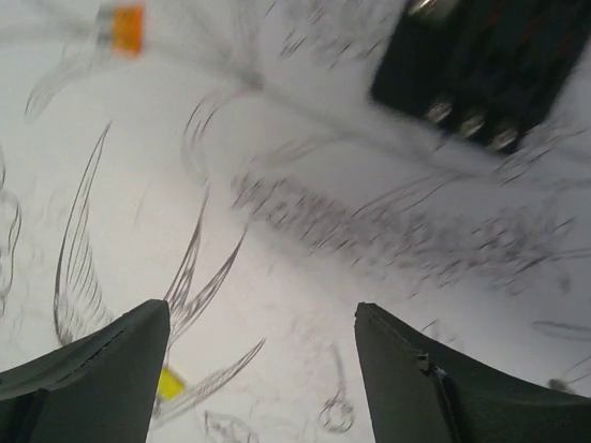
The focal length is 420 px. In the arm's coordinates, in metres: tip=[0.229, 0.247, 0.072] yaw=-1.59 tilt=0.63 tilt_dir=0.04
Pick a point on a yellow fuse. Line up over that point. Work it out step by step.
Yellow fuse: pixel (171, 385)
Spot straight below the gripper: (263, 264)
Offset right in the image ≈ -0.053 m
Offset up in the image ≈ -0.071 m
Image right, in the arm's axes = (cos(yaw), sin(yaw)) = (cos(-1.59), sin(-1.59)) = (-0.019, -1.000)
Image up, in the arm's axes = (-sin(yaw), cos(yaw)) = (1.000, -0.019)
Move = offset right * image right + offset up * image up = -0.053 * (-0.019, -1.000) + (-0.071) * (1.000, -0.019) = (-0.070, 0.054) m
New position = tip + move = (0.229, 0.247) + (-0.070, 0.054) = (0.159, 0.301) m
Length of the move = sqrt((-0.070)^2 + 0.054^2) = 0.088 m
Lined up before moving (within 0.02 m)? 0.088 >= 0.02, so no
